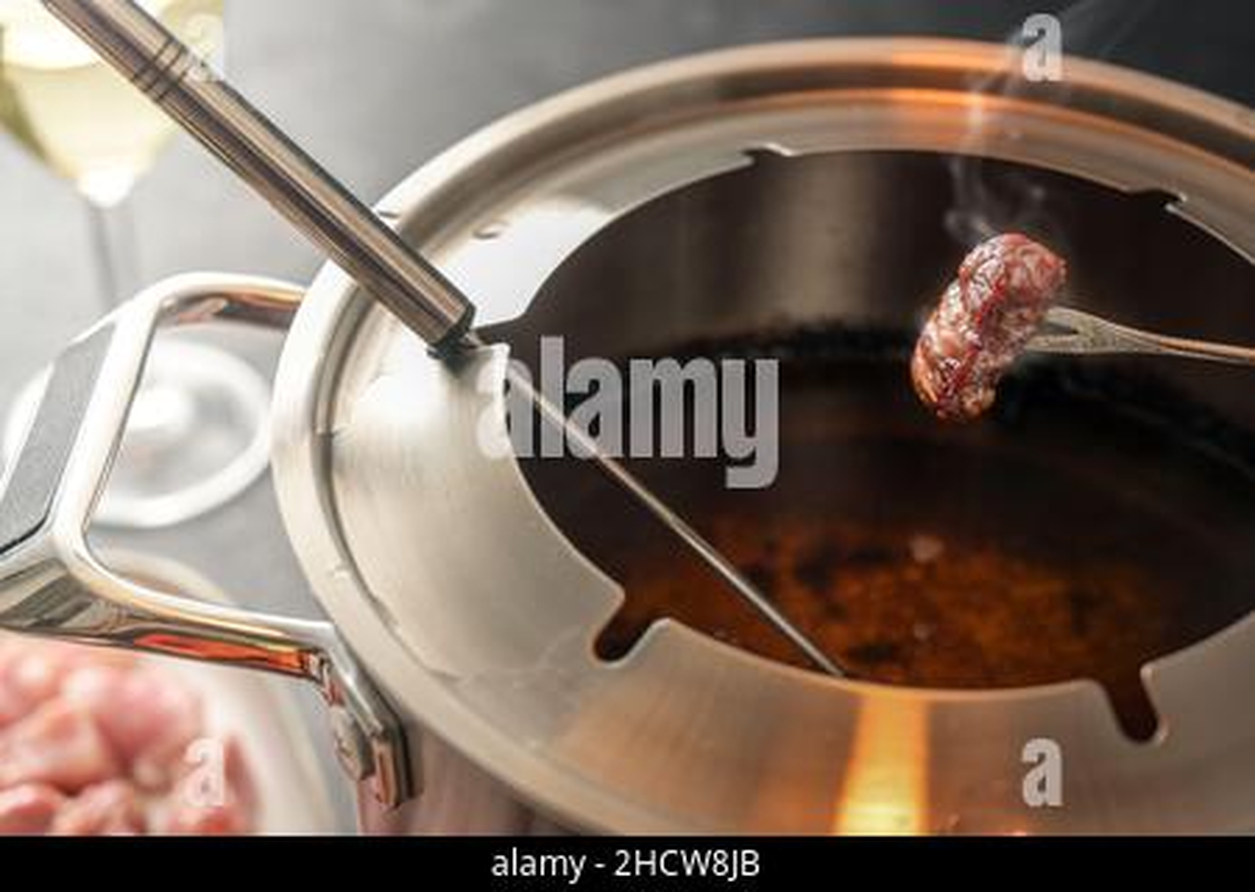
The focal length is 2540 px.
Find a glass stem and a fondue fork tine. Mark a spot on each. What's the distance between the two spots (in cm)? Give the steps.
Glass stem: at (112, 252), depth ≈ 77.8 cm
Fondue fork tine: at (679, 528), depth ≈ 57.5 cm
Offset across the image ≈ 18.7 cm
Depth offset = 77.8 − 57.5 = 20.3 cm
Total distance = √(offset across the image² + depth offset²) = √(18.7² + 20.3²) = 27.6 cm
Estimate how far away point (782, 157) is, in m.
0.618
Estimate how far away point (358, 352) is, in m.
0.589
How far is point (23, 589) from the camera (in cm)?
53.0
